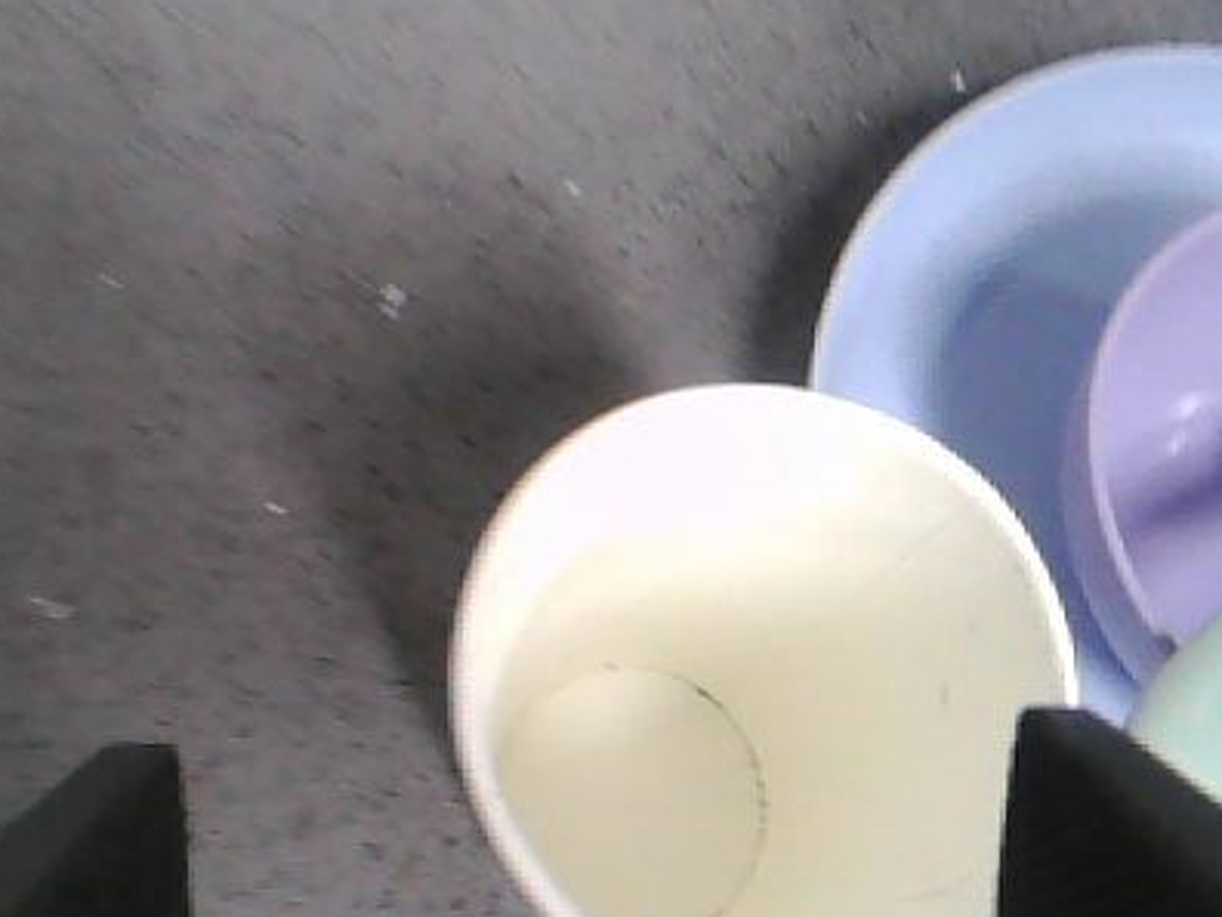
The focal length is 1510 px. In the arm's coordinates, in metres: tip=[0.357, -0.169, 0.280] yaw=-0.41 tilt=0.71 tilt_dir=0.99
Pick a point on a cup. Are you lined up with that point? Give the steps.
Cup: at (757, 637)
Where the gripper would land if lowered vertically: (416, 897)
Offset right in the image ≈ 0.057 m
Offset up in the image ≈ 0.045 m
Image right, in the arm's axes = (cos(yaw), sin(yaw)) = (cos(-0.41), sin(-0.41)) = (0.917, -0.399)
Image up, in the arm's axes = (-sin(yaw), cos(yaw)) = (0.399, 0.917)
Move = offset right · image right + offset up · image up = 0.057 · (0.917, -0.399) + 0.045 · (0.399, 0.917) = (0.070, 0.019) m
New position = tip + move = (0.357, -0.169) + (0.070, 0.019) = (0.427, -0.150) m
Distance to move = √(0.070² + 0.019²) = 0.073 m
Lined up (within 0.02 m)? 0.073 ≥ 0.02, so no
